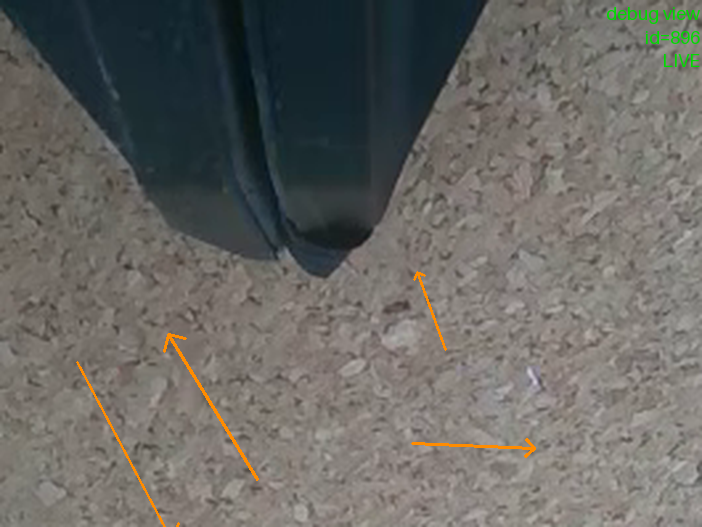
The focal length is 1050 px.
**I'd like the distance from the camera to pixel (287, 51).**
7.0 centimeters or so.

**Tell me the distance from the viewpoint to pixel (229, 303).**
Roughly 11.5 centimeters from the viewpoint.

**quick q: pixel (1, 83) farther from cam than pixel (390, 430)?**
No

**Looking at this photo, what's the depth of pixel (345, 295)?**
Looks like 11.5 centimeters.

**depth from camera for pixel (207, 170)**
The depth is 8.1 centimeters.

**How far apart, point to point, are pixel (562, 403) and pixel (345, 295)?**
3.1 centimeters

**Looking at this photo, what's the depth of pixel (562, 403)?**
It's 12.5 centimeters away.

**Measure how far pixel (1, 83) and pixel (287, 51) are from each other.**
Best guess: 4.2 centimeters.

